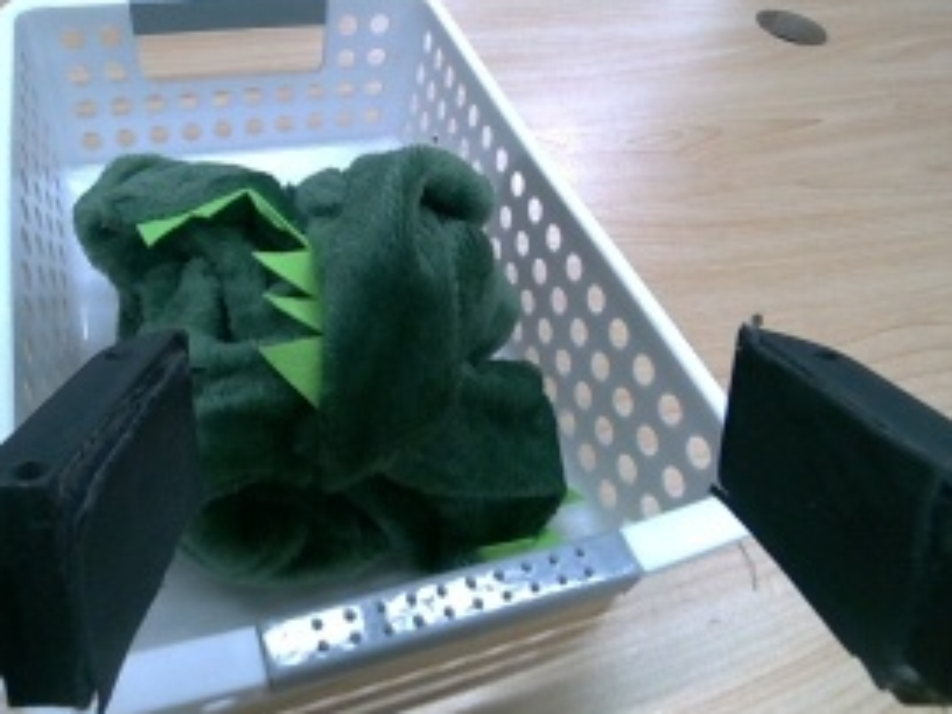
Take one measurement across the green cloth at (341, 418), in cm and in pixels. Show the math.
True span ≈ 11.2 cm
Edge pixels: (277, 184), (381, 559)
Span in pixels = sqrt((381 - 277)^2 + (559 - 184)^2) = 389 px
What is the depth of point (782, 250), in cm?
35.5
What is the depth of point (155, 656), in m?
0.14
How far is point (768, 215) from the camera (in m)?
0.37
